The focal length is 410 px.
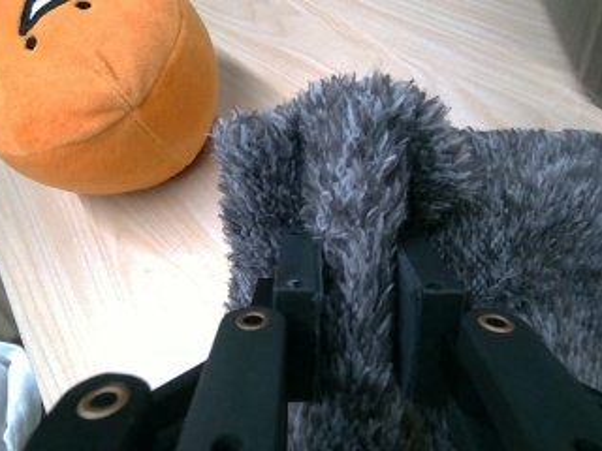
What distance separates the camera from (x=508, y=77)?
0.214 m

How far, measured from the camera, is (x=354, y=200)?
79 millimetres

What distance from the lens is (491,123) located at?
20.2cm

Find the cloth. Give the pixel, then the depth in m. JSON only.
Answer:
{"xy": [522, 215], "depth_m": 0.093}

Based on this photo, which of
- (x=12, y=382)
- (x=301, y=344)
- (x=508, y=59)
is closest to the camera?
(x=301, y=344)

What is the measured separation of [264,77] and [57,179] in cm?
14.0

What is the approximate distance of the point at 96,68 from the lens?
16.9 centimetres

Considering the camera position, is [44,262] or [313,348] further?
[44,262]

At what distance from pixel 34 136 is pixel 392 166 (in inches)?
6.61

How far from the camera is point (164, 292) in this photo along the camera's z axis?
0.659 feet

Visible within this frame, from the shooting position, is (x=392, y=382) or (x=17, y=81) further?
(x=17, y=81)

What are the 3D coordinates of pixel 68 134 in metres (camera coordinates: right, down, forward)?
(-0.100, -0.039, 0.177)

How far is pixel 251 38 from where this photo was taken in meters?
0.301

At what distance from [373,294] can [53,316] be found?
7.75 inches

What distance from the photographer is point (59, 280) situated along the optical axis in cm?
22.4

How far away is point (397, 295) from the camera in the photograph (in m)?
0.079

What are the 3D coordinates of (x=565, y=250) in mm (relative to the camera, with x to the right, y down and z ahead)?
(64, 6, 97)

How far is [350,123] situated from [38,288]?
21.7 centimetres
